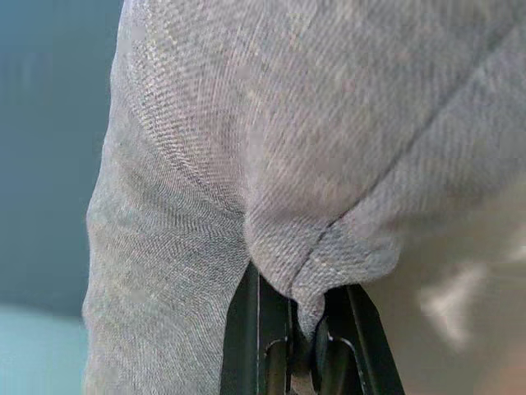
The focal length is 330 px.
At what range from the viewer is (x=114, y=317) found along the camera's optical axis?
119 mm

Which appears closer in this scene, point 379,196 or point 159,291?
point 379,196

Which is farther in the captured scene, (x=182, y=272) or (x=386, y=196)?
(x=182, y=272)

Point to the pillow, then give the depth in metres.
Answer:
(248,140), 0.065 metres

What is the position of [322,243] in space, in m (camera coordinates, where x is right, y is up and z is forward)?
(0.011, -0.009, 0.062)

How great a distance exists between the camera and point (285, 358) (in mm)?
67

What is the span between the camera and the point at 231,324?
0.069 meters

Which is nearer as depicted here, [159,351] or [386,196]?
[386,196]

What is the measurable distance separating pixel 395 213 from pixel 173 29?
56mm

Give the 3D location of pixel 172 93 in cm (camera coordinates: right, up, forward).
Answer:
(-2.0, 2.2, 7.3)

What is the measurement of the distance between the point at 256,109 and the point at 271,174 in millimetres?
12

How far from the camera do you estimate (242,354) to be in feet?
0.209

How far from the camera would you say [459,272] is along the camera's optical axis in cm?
10.8

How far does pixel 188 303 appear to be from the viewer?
10.3 centimetres

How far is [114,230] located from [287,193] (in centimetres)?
8.0

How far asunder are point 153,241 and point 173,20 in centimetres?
6.4

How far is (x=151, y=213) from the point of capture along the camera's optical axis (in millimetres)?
102

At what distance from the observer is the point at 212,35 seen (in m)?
0.063
